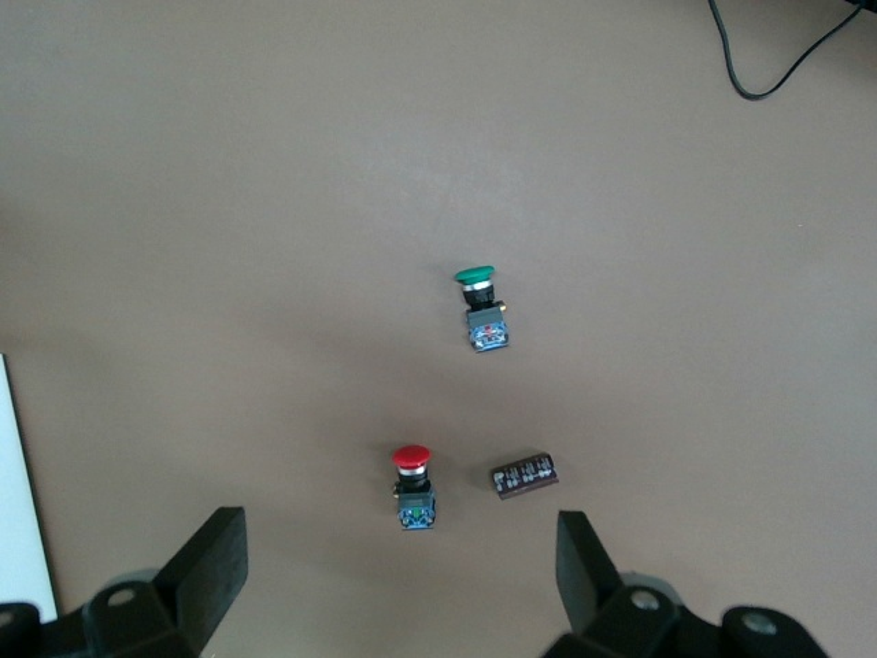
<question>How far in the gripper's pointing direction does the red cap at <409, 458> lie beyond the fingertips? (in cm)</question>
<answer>Close to 34.9 centimeters.</answer>
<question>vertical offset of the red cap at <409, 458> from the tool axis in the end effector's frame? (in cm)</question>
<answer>Move 10.7 centimeters down.</answer>
